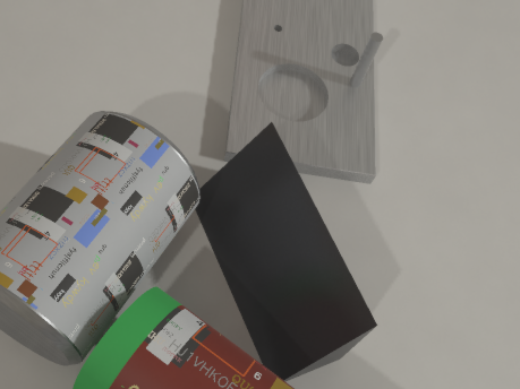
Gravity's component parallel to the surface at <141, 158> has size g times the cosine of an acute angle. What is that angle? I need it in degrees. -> approx. 75 degrees
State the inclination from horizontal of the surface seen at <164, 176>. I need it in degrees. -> approx. 38 degrees
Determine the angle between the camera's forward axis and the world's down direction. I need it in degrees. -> approx. 31 degrees
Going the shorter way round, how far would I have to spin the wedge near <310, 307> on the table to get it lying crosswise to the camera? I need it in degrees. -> approx. 66 degrees
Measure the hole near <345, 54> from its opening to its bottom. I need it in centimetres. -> approx. 1 cm
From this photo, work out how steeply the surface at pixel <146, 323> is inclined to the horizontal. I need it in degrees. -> approx. 13 degrees
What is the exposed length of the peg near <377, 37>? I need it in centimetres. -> approx. 4 cm
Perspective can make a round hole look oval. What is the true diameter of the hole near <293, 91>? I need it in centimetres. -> approx. 5 cm
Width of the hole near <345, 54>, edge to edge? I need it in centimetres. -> approx. 2 cm
